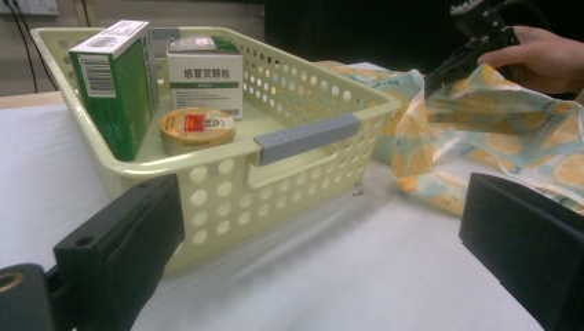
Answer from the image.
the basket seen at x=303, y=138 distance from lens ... 16.6 cm
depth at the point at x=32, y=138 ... 27.5 cm
